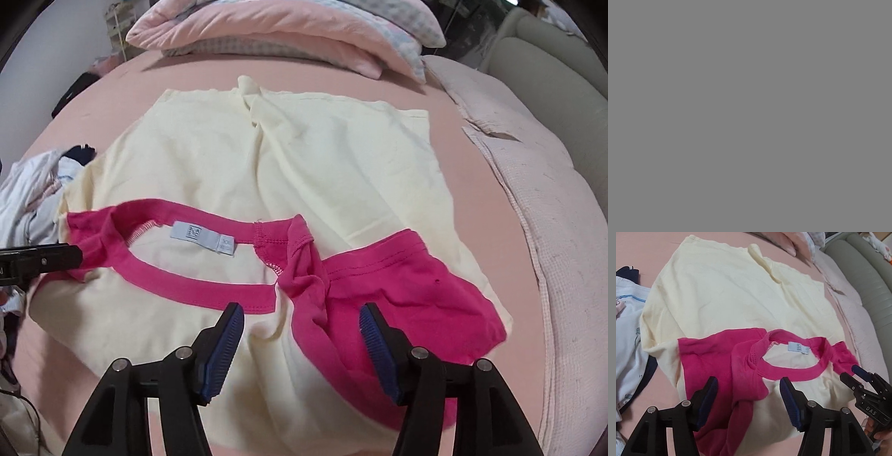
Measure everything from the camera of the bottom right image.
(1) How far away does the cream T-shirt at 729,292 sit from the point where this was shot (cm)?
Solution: 20.5
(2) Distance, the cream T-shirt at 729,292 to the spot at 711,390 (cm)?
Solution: 17.1
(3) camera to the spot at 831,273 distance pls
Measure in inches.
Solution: 22.3
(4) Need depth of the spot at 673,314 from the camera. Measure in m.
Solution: 0.147
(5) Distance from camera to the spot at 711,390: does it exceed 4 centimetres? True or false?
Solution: true
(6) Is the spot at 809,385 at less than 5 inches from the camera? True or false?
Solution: false
